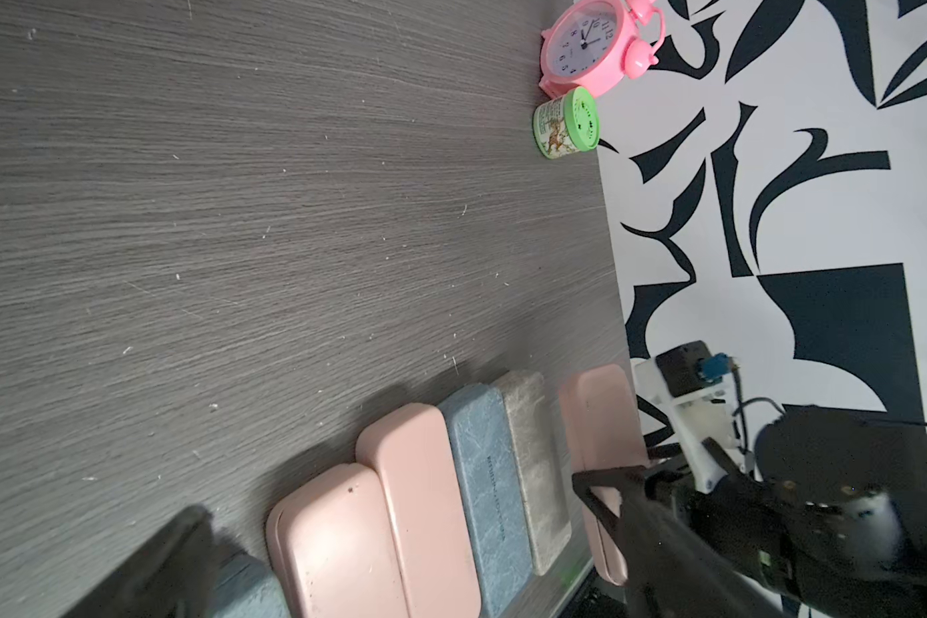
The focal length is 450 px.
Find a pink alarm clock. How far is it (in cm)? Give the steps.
Position in the image: (594, 47)
Edges: (542, 46), (659, 46)
Apparent size = 659 - 542 = 117 px
Physical size: about 13.1 cm
Distance = focal length * physical size / apparent size = 450 * 13.1 / 117 = 50.4 cm
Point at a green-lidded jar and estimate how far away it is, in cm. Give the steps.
Position in the image: (567, 121)
Edges: (533, 131), (598, 115)
Apparent size = sqrt((598 - 533)^2 + (131 - 115)^2) = 67 px
Physical size: about 7.5 cm
Distance = focal length * physical size / apparent size = 450 * 7.5 / 67 = 50.4 cm
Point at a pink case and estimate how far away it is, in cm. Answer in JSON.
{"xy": [402, 447], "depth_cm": 30.7}
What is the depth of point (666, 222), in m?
0.67
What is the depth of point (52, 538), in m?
0.20
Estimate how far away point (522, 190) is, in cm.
50.8
